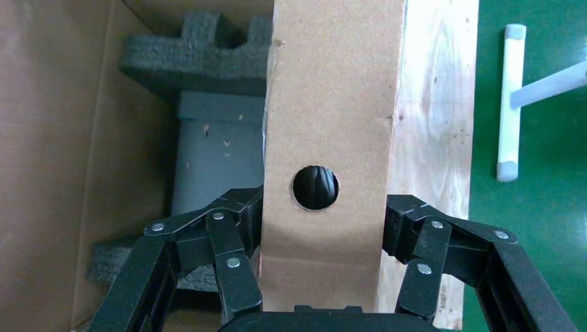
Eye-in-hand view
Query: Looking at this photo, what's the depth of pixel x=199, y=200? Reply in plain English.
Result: The depth of pixel x=199, y=200 is 18.3 inches.
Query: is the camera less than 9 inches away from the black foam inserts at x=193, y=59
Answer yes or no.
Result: no
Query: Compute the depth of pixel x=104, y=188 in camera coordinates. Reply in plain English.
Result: In this image, the depth of pixel x=104, y=188 is roughly 14.5 inches.
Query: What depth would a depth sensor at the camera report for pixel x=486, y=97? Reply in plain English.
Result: The camera depth at pixel x=486, y=97 is 40.5 inches.
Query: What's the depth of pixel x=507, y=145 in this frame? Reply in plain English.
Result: The distance from the camera to pixel x=507, y=145 comes out to 39.7 inches.
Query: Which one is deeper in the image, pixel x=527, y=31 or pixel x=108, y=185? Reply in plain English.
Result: Seen from the camera, of pixel x=108, y=185 and pixel x=527, y=31 the further one is pixel x=527, y=31.
